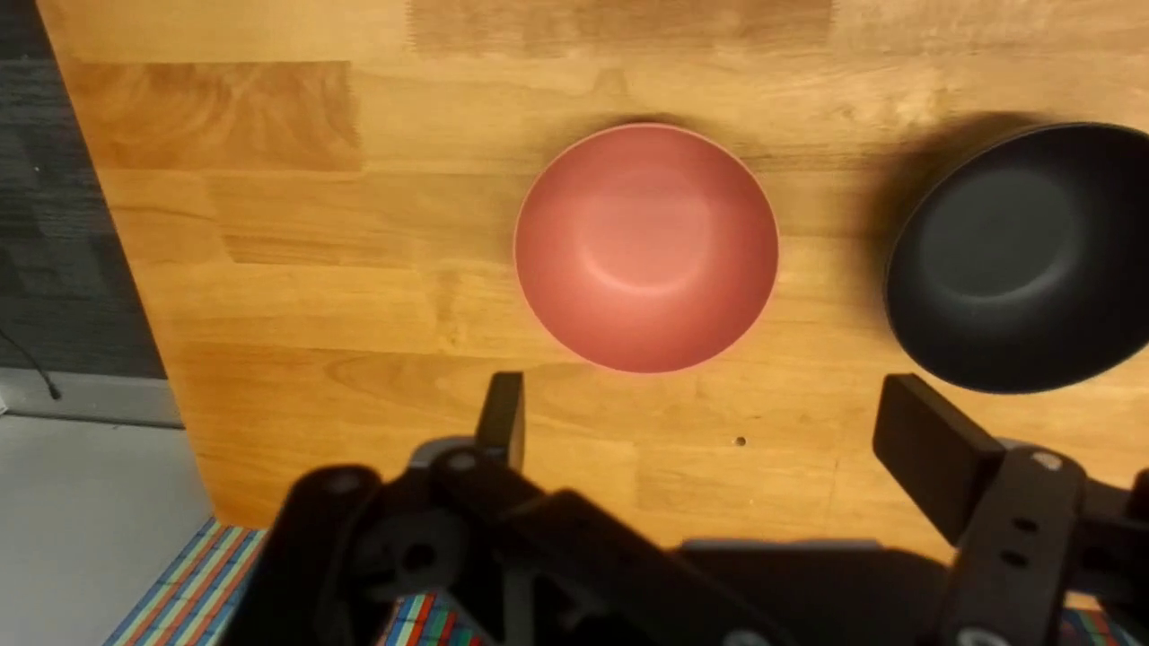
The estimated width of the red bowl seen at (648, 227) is 17cm.
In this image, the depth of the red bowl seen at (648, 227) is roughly 48cm.
